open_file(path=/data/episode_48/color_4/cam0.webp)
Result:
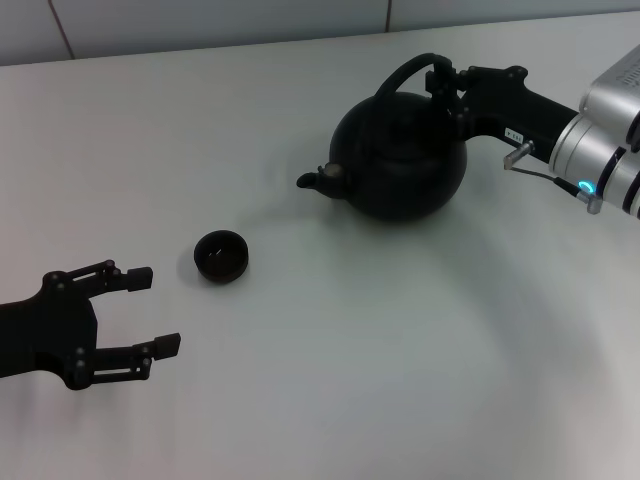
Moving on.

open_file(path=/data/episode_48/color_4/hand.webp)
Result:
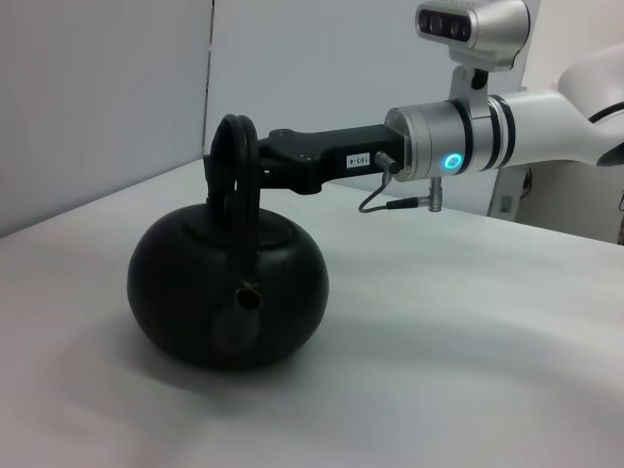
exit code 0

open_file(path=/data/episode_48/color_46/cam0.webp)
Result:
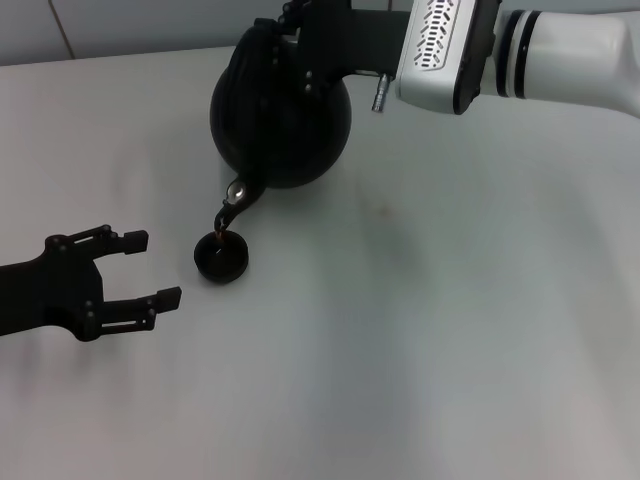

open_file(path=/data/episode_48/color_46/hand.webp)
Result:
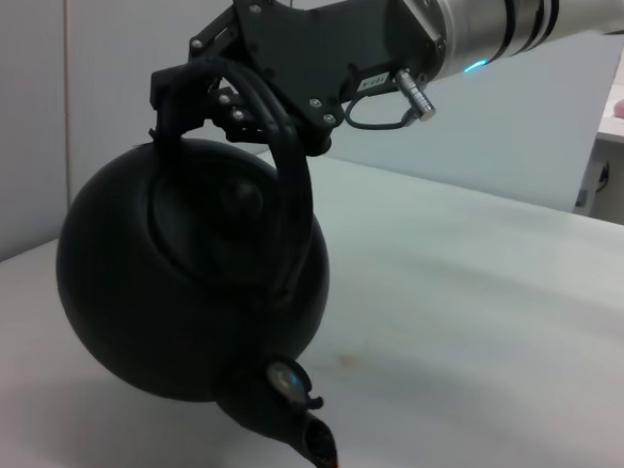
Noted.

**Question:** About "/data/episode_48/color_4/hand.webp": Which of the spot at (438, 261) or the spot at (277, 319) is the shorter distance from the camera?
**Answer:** The spot at (277, 319).

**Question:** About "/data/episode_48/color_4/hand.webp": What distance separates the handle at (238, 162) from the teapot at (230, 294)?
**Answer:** 7.7 centimeters.

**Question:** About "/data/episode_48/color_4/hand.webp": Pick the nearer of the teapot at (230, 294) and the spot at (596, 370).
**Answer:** The teapot at (230, 294).

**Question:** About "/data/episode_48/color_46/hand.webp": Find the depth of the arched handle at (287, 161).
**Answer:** 25.8 centimeters.

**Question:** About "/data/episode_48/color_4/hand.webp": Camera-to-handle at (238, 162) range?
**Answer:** 37.4 centimeters.

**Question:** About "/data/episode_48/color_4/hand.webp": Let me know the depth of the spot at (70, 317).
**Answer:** 45.7 centimeters.

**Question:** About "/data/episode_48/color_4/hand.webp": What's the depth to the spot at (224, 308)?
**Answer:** 37.5 centimeters.

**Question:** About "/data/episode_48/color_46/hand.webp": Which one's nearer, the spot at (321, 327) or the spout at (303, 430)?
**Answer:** The spout at (303, 430).

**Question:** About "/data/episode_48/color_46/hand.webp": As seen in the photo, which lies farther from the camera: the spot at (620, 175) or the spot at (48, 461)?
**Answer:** The spot at (620, 175).

